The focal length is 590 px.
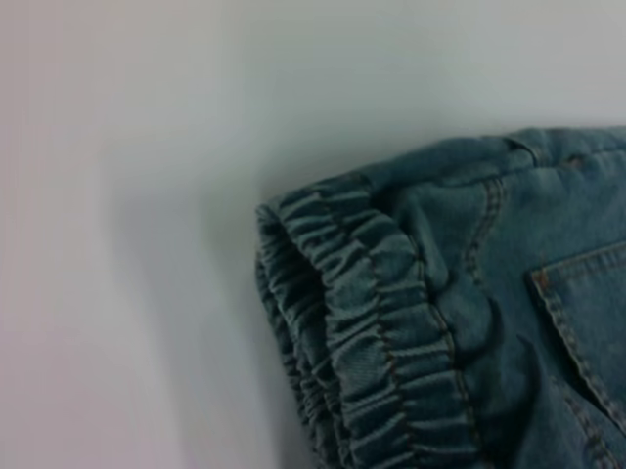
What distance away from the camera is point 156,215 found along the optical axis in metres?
0.208

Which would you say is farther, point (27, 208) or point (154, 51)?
point (154, 51)

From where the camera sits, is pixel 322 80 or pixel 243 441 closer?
pixel 243 441

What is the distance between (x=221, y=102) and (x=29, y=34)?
70 millimetres

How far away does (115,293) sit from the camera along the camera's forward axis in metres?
0.194

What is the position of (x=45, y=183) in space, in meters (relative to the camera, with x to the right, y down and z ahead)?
(-0.085, -0.018, 0.196)

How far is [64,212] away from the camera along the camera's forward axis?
0.641 feet

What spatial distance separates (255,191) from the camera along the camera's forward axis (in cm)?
22.8

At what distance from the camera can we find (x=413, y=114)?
0.278m

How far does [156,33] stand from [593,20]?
0.284 metres

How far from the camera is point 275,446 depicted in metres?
0.199

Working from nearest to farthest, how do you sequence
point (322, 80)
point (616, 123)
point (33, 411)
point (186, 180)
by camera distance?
point (33, 411) < point (186, 180) < point (322, 80) < point (616, 123)

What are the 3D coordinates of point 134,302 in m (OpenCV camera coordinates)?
(-0.056, 0.021, 0.196)

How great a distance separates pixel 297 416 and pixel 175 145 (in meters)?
0.107

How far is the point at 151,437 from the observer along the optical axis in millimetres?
185

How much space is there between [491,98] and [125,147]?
0.620ft

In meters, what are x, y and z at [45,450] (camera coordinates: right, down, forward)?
(-0.074, 0.061, 0.171)

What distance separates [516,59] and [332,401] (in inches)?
8.91

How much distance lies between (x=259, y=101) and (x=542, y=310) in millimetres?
154

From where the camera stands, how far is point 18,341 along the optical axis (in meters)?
0.177

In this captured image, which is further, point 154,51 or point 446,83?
point 446,83

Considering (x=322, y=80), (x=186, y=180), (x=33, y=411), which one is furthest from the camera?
(x=322, y=80)

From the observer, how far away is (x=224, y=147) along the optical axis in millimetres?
229
